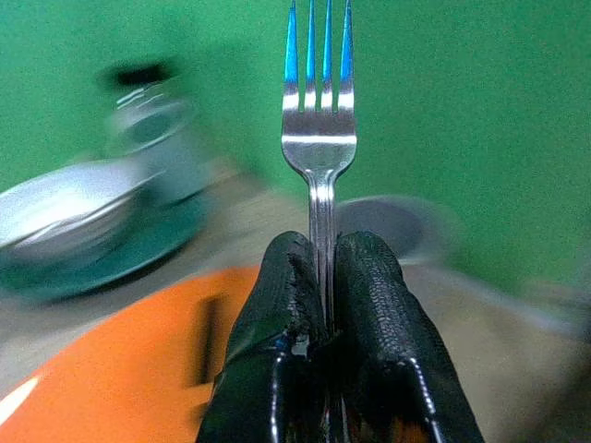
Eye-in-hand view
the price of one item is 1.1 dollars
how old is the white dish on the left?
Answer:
i can't tell how old it is from a photo.
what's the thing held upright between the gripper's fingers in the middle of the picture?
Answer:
it's a metal fork with its tines pointing up.
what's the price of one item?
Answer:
one item costs 1.1 dollars.
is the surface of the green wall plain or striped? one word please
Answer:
plain
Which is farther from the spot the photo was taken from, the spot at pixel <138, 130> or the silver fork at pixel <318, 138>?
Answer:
The spot at pixel <138, 130>.
